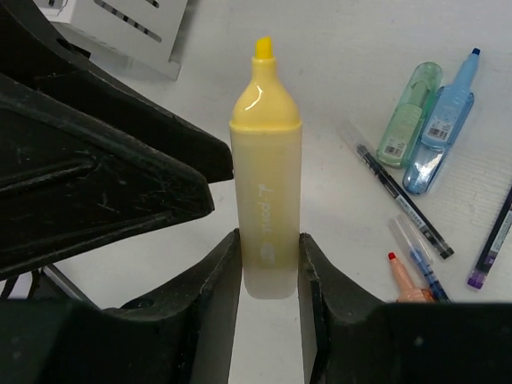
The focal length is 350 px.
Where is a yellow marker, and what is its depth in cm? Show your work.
Pixel: (266, 122)
Endpoints: (235, 167), (300, 167)
Span in the image = 300 - 235 = 65 px
Actual span ≈ 2.3 cm
Depth = focal length × actual span / span in the image = 350 × 2.3 / 65 = 12.4 cm
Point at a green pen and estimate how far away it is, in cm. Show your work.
Pixel: (417, 100)
Endpoints: (388, 165), (432, 62)
Span in the image = √((432 - 388)² + (165 - 62)²) = 112 px
Actual span ≈ 8.7 cm
Depth = focal length × actual span / span in the image = 350 × 8.7 / 112 = 27.2 cm
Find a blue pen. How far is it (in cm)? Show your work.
Pixel: (455, 98)
Endpoints: (408, 191), (479, 50)
Span in the image = √((479 - 408)² + (191 - 50)²) = 158 px
Actual span ≈ 11.6 cm
Depth = focal length × actual span / span in the image = 350 × 11.6 / 158 = 25.7 cm
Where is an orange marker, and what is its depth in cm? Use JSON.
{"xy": [411, 294], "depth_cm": 25.7}
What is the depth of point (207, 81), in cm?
40.2
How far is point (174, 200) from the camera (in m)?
0.11
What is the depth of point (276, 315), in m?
0.32
